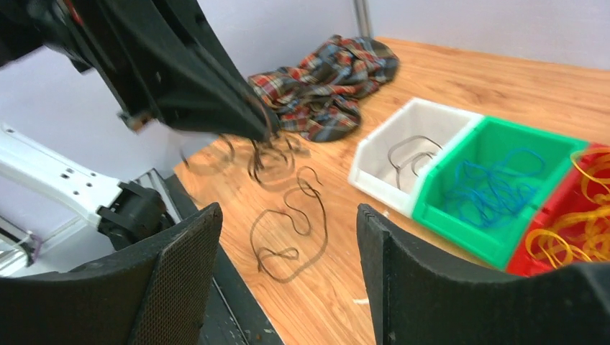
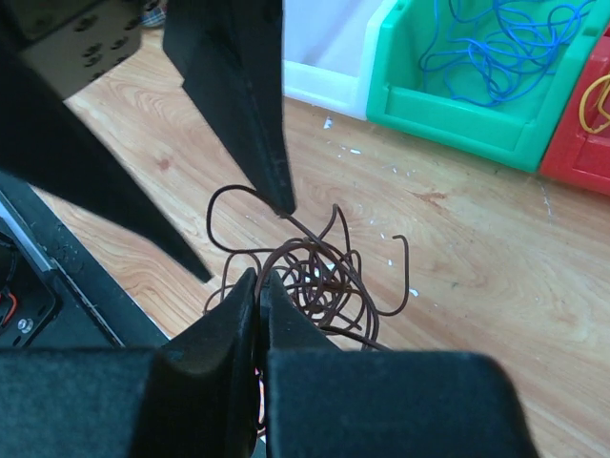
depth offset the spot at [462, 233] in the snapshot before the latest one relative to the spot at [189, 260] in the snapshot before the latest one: 0.262 m
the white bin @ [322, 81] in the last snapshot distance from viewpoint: 0.325 m
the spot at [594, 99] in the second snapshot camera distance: 0.221 m
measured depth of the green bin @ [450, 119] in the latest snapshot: 0.274 m
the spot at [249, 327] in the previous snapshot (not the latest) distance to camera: 0.420 m
